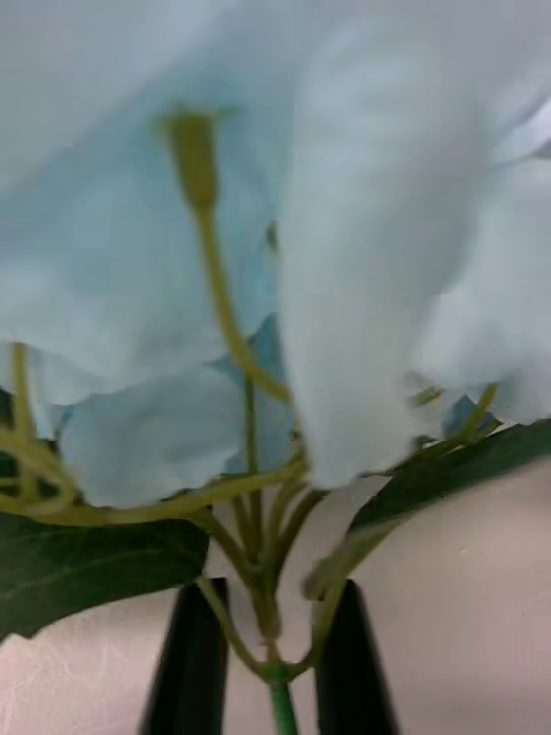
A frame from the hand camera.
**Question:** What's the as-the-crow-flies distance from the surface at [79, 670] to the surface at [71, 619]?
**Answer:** About 1.4 cm.

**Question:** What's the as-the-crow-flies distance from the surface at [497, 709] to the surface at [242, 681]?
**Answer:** About 7.4 cm.

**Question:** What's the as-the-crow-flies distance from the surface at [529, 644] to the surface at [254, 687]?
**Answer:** About 7.9 cm.

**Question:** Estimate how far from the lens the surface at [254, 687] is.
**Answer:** About 12.0 cm.

